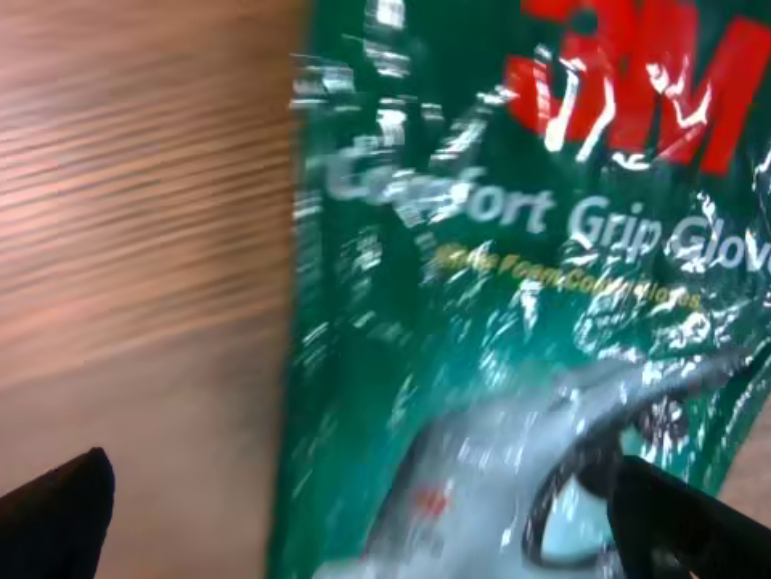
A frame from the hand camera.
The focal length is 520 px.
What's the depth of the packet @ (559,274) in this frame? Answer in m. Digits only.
0.127
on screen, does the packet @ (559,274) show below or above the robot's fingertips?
above
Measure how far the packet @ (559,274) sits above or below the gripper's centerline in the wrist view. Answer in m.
up by 0.021
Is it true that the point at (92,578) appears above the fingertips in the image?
no
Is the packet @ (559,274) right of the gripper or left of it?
right
